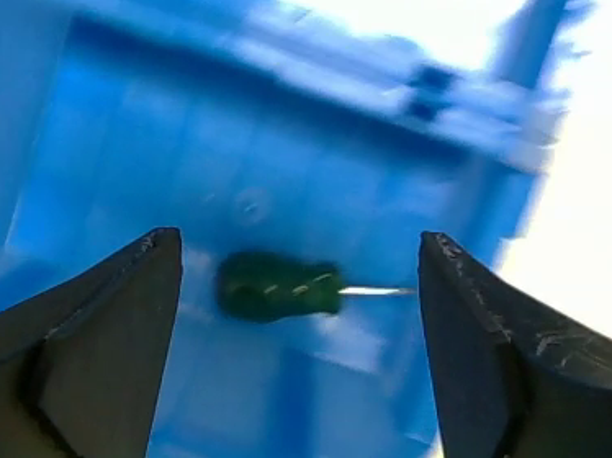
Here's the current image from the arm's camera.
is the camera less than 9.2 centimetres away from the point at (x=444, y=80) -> No.
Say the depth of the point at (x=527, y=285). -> Roughly 33.1 centimetres.
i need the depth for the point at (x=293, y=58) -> Roughly 20.3 centimetres.
